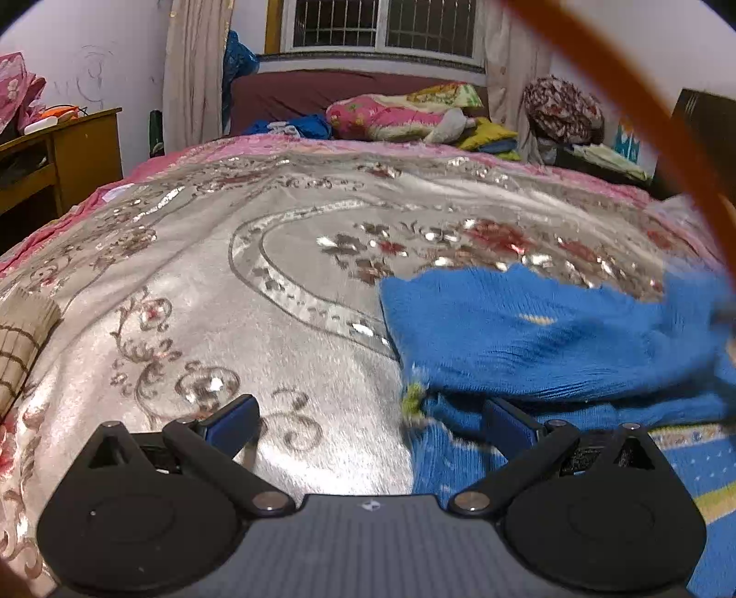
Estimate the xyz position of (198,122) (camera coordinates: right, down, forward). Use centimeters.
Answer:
(-106.3, -122.1, 166.6)

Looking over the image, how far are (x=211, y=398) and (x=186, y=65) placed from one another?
228.7 centimetres

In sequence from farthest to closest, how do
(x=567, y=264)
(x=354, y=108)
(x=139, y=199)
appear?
(x=354, y=108) → (x=139, y=199) → (x=567, y=264)

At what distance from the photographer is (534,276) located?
29.8 centimetres

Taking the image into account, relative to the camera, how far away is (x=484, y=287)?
274 millimetres

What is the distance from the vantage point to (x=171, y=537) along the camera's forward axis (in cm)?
4.3

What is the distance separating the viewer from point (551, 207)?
546mm

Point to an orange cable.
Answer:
(644, 115)

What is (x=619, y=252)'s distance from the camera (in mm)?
452

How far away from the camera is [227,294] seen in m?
0.247

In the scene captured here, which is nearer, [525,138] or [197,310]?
[197,310]

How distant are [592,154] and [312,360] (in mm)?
1744

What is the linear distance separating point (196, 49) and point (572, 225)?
88.10 inches

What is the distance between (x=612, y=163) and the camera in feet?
3.914

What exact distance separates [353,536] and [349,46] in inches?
99.93

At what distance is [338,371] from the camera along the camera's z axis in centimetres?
19.2

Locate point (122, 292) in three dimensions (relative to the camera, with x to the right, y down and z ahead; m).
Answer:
(-0.224, -0.025, 0.251)

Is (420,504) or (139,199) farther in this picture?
(139,199)

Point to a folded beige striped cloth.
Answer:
(23, 345)

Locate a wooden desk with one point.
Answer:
(60,152)

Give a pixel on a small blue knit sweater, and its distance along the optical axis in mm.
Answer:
(543, 341), 188 mm
